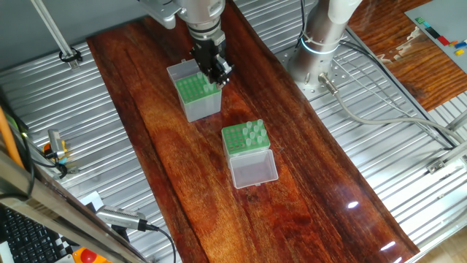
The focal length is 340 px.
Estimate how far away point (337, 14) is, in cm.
93.0
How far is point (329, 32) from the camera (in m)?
0.998
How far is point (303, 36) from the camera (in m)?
1.084
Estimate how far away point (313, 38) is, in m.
1.039
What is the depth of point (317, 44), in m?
1.050
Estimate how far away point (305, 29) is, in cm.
105.6
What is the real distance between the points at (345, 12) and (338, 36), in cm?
10.7
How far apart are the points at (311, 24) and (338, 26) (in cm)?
8.2
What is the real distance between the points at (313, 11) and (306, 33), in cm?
7.7
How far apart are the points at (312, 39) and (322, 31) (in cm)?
4.8
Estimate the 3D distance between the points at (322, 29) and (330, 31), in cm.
2.3
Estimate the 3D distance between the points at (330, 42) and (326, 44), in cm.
1.3
